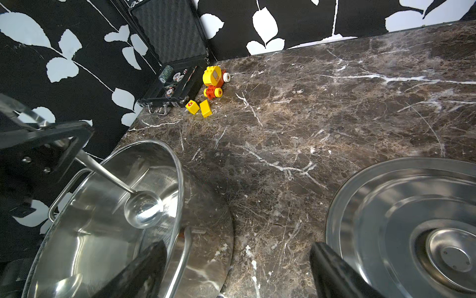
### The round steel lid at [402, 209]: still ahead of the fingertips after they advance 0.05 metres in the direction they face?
Yes.

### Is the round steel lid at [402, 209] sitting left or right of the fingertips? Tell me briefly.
The round steel lid at [402, 209]? right.

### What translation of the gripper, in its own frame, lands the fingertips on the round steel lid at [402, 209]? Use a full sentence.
Move the gripper 0.231 metres to the right, 0.080 metres down and 0.114 metres forward.

